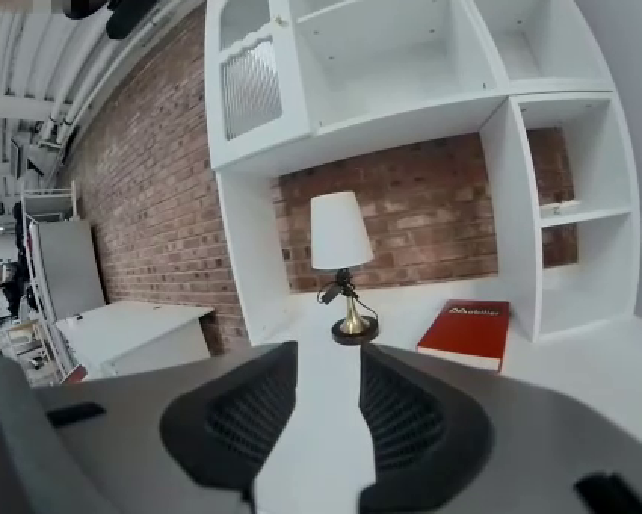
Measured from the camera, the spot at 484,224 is 62.2 cm away.
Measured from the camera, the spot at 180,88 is 97.4 cm away.
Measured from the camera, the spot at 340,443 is 30.8 cm away.
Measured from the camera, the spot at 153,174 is 117.3 cm away.
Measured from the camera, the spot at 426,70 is 52.1 cm away.
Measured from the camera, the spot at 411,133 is 51.6 cm away.
